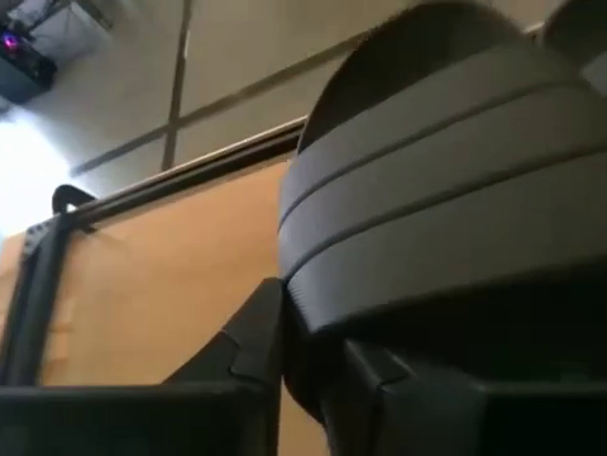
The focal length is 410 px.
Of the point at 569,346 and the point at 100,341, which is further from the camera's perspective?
the point at 100,341

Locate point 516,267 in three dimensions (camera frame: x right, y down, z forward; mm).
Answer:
(36, 7, 73)

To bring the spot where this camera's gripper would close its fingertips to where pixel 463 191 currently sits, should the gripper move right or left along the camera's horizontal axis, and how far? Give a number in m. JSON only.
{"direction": "right", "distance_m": 0.031}

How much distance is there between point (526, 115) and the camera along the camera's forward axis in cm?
8.8

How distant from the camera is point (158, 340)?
16.79 inches

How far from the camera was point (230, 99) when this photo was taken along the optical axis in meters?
1.906

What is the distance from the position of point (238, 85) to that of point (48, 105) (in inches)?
74.44

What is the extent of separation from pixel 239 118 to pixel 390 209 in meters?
1.826

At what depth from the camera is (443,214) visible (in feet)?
0.273

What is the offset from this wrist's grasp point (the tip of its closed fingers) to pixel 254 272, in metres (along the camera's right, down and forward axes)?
(-0.050, 0.026, 0.297)

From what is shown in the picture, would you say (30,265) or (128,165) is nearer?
(30,265)

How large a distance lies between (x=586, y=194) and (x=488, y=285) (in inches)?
0.92

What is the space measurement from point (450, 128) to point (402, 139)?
1.0 cm

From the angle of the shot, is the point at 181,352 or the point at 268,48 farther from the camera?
the point at 268,48

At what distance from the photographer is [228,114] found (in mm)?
1871

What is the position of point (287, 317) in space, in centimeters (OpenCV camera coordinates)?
(-0.4, 2.0, 9.3)

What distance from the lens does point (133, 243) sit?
50.8 cm

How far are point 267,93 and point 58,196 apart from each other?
1.362m

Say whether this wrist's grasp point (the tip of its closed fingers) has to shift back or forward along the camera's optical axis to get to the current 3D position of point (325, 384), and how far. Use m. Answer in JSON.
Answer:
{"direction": "back", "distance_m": 0.020}

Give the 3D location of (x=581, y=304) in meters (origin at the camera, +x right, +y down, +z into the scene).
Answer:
(0.048, 0.013, 0.075)

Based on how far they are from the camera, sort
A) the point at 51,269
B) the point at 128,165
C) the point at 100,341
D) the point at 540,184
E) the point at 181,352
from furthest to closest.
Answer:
the point at 128,165 > the point at 51,269 > the point at 100,341 > the point at 181,352 > the point at 540,184

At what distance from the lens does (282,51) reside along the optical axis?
186.6cm

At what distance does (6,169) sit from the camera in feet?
9.136

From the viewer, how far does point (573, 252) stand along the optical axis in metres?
0.071

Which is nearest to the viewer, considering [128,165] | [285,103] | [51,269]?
[51,269]

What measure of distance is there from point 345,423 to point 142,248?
0.468 meters

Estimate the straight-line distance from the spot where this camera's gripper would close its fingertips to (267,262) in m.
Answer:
0.296
